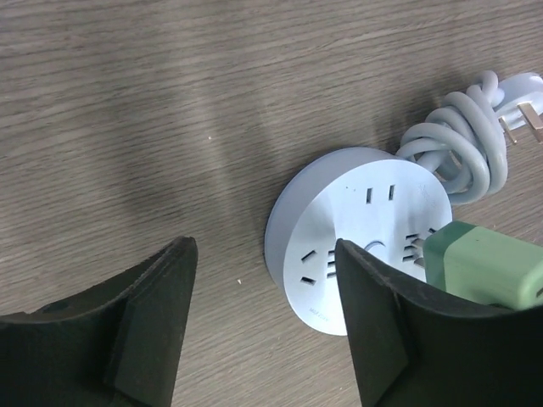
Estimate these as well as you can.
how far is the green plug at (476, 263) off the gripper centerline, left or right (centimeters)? Probably 8.3 centimetres to the right.
